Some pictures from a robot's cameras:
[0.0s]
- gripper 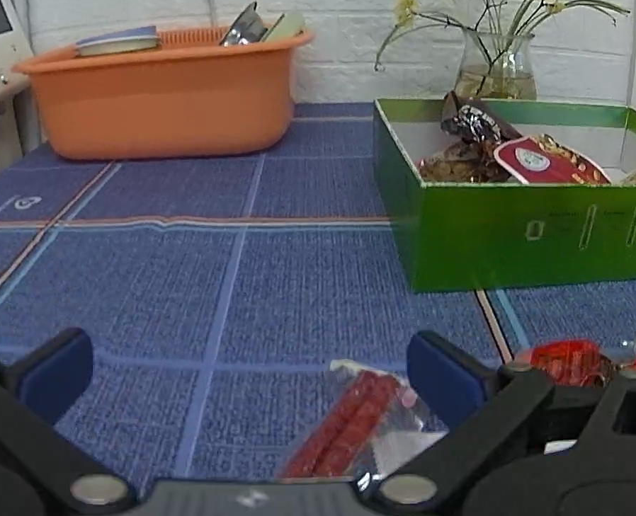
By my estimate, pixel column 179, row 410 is 0.234 meters from the camera.
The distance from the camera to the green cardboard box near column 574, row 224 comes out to 0.296 meters.
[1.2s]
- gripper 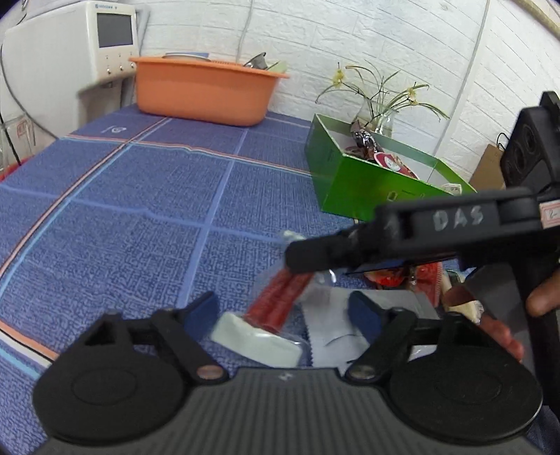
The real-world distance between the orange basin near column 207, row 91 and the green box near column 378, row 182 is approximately 0.341 meters.
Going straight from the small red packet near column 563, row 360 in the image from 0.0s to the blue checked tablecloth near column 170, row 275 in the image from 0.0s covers 0.242 meters.
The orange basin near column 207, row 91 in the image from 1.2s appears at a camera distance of 0.402 meters.
